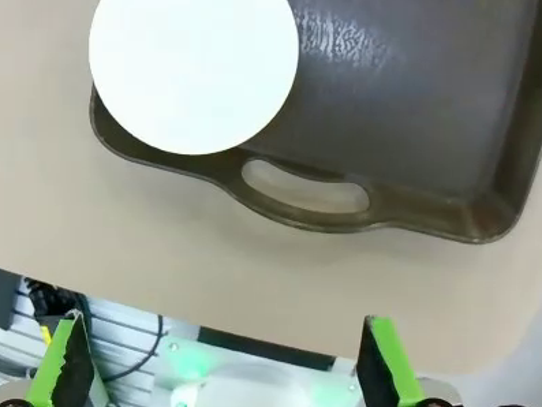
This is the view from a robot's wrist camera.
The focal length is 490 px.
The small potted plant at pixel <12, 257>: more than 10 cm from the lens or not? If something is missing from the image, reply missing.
missing

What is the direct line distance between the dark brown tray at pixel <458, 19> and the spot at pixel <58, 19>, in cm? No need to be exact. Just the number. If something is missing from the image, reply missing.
26

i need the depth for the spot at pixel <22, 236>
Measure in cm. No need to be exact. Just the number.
35

